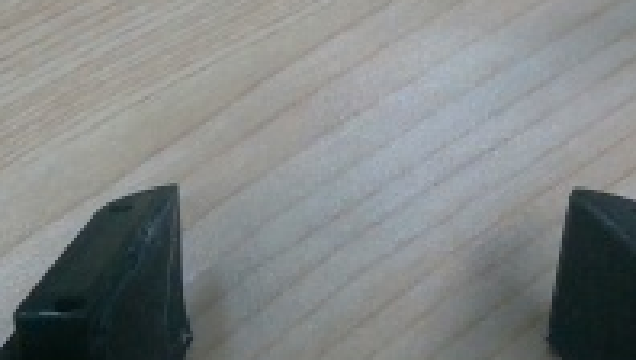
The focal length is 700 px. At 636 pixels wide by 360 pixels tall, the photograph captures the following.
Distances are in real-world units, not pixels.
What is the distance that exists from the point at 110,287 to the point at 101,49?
0.243ft

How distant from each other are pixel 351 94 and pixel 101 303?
0.071 m

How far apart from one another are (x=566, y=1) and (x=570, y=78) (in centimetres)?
1.9

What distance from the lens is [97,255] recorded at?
0.248 ft

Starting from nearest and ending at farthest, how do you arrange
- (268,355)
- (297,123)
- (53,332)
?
(53,332), (268,355), (297,123)

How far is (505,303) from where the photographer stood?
0.108 metres

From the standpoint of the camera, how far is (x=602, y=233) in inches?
3.22

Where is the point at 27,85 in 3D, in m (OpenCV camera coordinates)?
(-0.053, -0.017, 0.128)

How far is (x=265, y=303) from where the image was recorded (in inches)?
4.23

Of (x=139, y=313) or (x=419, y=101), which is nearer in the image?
(x=139, y=313)

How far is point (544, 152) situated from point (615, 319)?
0.049 meters

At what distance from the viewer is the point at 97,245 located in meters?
0.078

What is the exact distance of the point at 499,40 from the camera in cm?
13.4

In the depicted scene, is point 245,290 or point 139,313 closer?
point 139,313

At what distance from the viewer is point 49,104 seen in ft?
0.413

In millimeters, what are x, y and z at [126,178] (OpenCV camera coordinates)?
(-32, 0, 118)

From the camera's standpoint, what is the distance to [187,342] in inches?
4.08

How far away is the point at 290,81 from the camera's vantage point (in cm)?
12.9

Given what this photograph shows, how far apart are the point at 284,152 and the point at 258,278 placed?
0.077 ft

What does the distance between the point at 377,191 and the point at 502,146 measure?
24 millimetres

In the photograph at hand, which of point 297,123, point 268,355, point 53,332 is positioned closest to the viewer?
point 53,332

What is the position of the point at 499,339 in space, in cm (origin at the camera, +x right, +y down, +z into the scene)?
(2.8, 2.4, 10.5)
